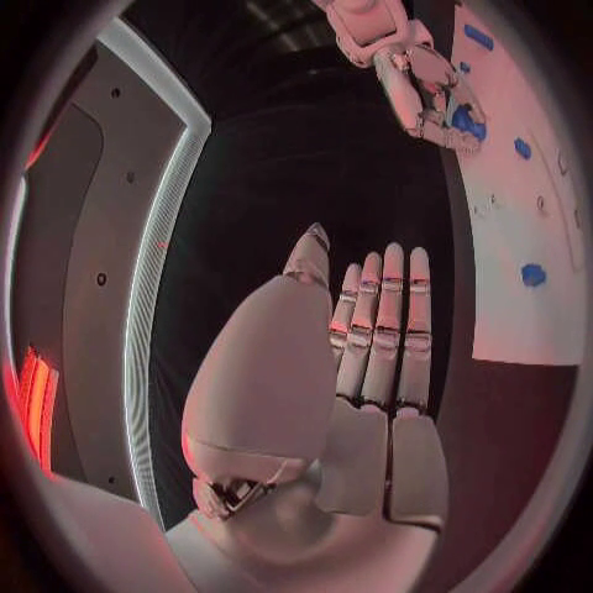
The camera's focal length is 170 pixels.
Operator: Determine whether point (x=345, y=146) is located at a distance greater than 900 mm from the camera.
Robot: no
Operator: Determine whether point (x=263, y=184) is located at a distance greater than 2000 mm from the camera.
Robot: no
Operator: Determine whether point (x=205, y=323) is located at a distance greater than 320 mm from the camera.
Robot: yes
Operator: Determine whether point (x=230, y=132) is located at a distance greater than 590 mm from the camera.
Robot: yes
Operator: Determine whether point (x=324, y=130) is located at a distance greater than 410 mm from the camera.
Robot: yes
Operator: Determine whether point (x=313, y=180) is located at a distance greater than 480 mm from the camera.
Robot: yes
